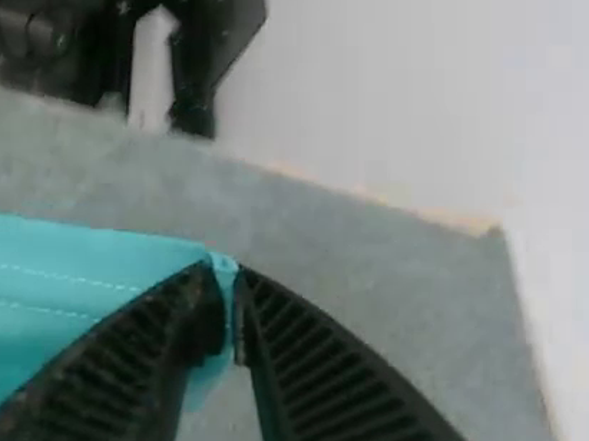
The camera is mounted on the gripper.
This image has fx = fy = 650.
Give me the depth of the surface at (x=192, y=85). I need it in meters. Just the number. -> 1.180
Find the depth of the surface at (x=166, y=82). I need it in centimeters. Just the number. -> 117.7
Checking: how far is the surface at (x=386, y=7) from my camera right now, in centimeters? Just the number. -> 76.8
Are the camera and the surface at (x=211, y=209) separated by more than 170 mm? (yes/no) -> Yes.
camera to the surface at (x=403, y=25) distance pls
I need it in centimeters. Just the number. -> 73.0
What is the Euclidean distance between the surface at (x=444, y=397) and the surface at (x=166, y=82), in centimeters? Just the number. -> 89.6
